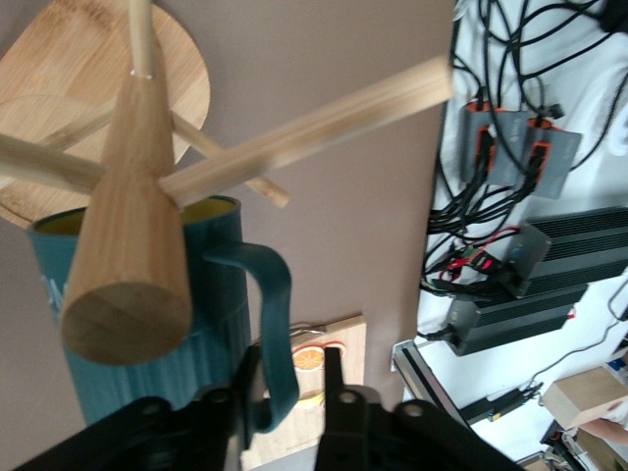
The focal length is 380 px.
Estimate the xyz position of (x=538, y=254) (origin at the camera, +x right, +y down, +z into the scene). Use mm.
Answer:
(333, 22, 569)

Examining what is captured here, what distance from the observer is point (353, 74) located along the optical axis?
1.188 feet

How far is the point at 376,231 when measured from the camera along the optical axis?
0.489 m

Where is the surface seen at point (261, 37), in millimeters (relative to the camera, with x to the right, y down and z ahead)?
(-47, -169, 317)

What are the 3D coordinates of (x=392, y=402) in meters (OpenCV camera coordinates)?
(0.156, 0.334, 0.777)

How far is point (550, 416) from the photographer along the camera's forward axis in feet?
4.121

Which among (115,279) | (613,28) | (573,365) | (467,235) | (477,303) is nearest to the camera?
(115,279)

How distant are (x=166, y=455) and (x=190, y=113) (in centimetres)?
28.1

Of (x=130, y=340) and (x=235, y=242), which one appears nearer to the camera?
(x=130, y=340)

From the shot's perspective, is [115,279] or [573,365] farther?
[573,365]

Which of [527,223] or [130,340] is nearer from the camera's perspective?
[130,340]

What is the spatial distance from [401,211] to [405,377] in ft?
0.996

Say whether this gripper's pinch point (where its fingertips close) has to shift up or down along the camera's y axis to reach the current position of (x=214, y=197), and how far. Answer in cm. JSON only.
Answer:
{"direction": "up", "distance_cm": 8.0}

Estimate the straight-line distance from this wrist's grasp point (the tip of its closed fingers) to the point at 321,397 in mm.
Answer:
513

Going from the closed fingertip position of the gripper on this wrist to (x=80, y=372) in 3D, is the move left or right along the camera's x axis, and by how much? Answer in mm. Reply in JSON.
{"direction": "left", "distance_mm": 77}

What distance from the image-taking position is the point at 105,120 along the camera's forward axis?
203 millimetres

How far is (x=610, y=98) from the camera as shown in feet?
1.641

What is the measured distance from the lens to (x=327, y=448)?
0.287ft

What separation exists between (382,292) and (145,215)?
1.643 feet

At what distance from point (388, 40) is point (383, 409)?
1.112 ft

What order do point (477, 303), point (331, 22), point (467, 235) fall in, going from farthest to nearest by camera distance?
point (477, 303)
point (467, 235)
point (331, 22)

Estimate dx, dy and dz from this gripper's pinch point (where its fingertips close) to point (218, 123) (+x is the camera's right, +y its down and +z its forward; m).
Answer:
(-0.080, -0.168, 0.181)

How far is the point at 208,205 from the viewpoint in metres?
0.157

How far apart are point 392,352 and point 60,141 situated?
59.2 centimetres

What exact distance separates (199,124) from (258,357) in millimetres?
244

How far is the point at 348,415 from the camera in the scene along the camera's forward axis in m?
0.109

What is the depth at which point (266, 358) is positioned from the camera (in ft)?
0.425
